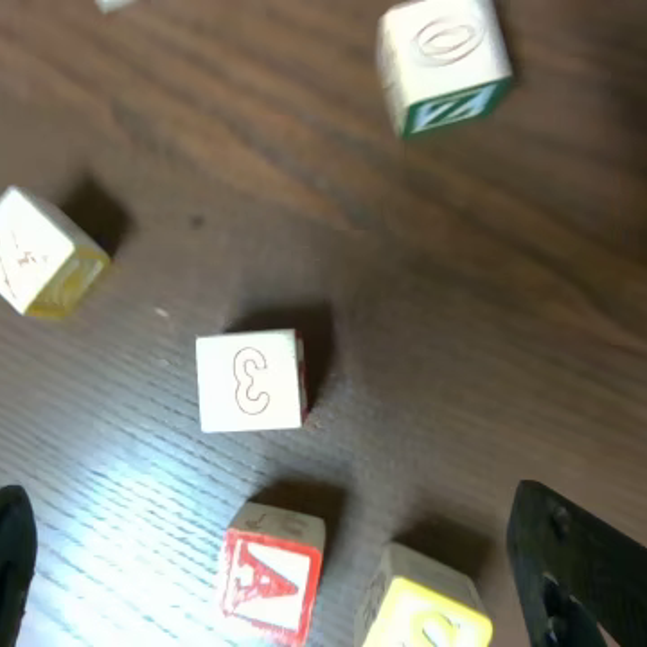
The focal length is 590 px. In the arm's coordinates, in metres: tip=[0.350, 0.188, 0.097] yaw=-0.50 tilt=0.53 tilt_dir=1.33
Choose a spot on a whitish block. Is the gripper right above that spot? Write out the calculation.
Whitish block: pixel (252, 392)
Spot straight below the gripper: (307, 447)
Offset right in the image ≈ -0.014 m
Offset up in the image ≈ 0.020 m
Image right, in the arm's axes = (cos(yaw), sin(yaw)) = (cos(-0.50), sin(-0.50)) = (0.878, -0.479)
Image up, in the arm's axes = (-sin(yaw), cos(yaw)) = (0.479, 0.878)
Move = offset right × image right + offset up × image up = -0.014 × (0.878, -0.479) + 0.020 × (0.479, 0.878) = (-0.003, 0.024) m
Goal = tip + move = (0.350, 0.188) + (-0.003, 0.024) = (0.347, 0.212) m
Distance to move = √((-0.003)² + 0.024²) = 0.024 m
Lined up (within 0.02 m)? 0.024 ≥ 0.02, so no
